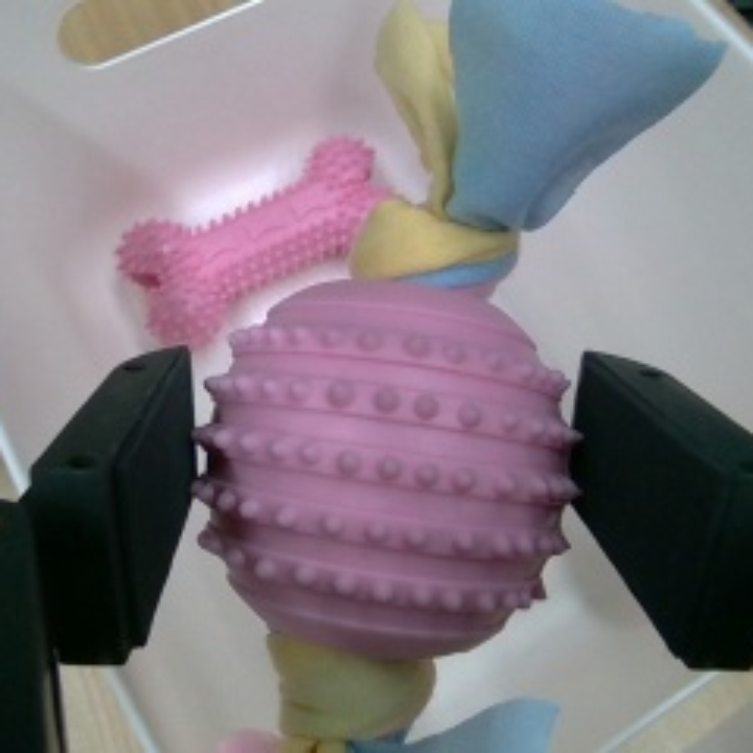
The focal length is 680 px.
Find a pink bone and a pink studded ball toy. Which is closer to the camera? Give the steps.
Pink bone: pixel (252, 261), depth ≈ 27.2 cm
Pink studded ball toy: pixel (387, 478), depth ≈ 7.2 cm
Depths: 7.2 < 27.2
Answer: pink studded ball toy
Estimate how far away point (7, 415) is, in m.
0.13
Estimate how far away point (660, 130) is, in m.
0.19
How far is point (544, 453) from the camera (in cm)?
8.1
